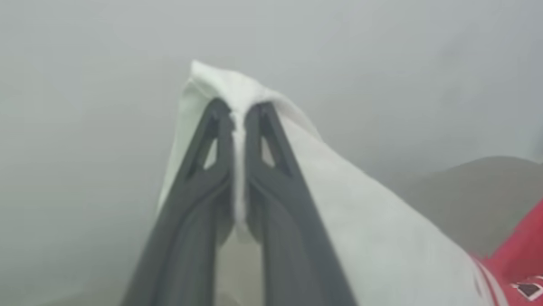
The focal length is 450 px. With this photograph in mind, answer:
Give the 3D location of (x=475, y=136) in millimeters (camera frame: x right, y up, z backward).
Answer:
(435, 38, -971)

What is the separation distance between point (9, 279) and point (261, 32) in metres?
0.479

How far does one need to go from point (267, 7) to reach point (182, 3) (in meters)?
0.119

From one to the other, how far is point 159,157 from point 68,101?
0.151m

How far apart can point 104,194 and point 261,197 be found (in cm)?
58.1

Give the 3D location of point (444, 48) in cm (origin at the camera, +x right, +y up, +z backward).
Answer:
(30.9, 18.7, -78.4)

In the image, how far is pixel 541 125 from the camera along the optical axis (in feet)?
3.591

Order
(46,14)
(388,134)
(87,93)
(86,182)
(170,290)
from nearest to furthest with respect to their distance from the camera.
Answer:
(170,290)
(46,14)
(87,93)
(86,182)
(388,134)

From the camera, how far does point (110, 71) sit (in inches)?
20.67

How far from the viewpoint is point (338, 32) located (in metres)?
0.655

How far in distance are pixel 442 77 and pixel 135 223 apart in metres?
0.589

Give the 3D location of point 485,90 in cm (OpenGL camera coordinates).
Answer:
(43.4, 12.7, -90.8)

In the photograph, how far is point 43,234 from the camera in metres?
0.603

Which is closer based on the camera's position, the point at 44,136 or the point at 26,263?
the point at 44,136

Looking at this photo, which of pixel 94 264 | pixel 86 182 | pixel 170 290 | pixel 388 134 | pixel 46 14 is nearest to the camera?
pixel 170 290

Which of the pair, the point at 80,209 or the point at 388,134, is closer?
the point at 80,209

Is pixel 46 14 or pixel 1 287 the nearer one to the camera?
pixel 46 14

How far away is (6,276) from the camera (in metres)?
0.610

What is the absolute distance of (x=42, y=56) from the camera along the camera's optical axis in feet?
1.567

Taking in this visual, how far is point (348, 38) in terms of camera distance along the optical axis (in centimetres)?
67.1

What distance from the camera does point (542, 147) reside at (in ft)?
3.781

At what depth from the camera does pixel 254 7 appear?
568 mm

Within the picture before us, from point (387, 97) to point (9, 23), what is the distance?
588 millimetres
